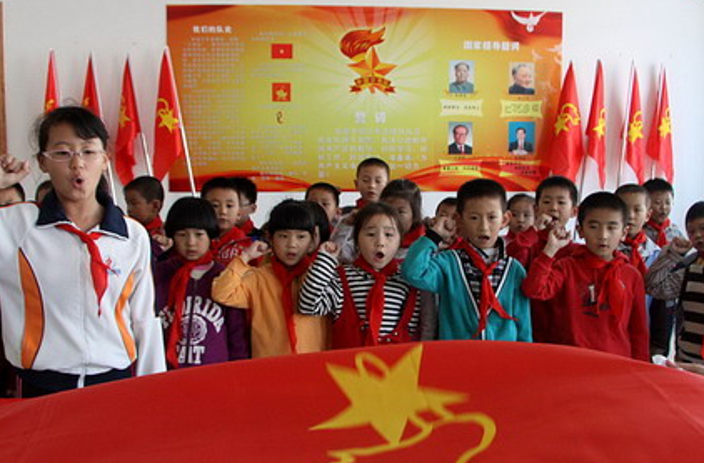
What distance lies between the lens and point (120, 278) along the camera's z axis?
1.49m

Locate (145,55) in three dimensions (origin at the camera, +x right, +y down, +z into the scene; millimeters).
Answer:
(-1461, -1249, 4414)

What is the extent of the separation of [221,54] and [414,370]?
3.65 meters

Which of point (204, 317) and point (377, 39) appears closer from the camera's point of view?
point (204, 317)

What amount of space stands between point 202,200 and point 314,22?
2.56m

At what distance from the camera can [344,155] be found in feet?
15.2

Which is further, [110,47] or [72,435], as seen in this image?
[110,47]

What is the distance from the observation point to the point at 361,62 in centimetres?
454

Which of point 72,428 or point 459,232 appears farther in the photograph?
point 459,232

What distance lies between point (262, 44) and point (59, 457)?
150 inches

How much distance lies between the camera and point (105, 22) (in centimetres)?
435

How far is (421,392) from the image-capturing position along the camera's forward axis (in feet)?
4.14

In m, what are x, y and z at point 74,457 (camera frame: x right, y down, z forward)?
(-0.47, 0.38, 1.08)

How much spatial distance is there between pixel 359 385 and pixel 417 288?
0.98m

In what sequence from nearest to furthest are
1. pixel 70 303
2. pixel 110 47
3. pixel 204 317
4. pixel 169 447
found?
pixel 169 447 < pixel 70 303 < pixel 204 317 < pixel 110 47

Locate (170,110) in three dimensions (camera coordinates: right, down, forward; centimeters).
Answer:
(-127, -85, 438)

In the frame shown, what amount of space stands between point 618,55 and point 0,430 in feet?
15.6

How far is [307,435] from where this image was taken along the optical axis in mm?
1145

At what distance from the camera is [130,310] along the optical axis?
1535 millimetres

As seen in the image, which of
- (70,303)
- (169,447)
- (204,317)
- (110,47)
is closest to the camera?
(169,447)

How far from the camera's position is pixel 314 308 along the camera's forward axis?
6.87 feet

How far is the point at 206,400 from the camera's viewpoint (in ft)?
4.06

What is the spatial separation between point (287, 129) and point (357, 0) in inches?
41.5
